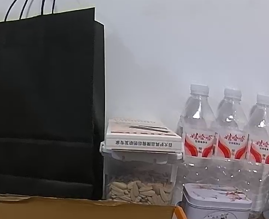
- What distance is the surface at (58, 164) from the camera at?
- 40.2 cm.
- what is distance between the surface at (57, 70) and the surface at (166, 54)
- 20.7 cm.
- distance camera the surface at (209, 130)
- 46.4 cm.
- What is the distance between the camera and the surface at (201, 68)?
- 50.6 cm.
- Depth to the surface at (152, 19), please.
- 50.5 cm.
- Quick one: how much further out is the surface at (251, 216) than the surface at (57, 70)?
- 6.2 cm.
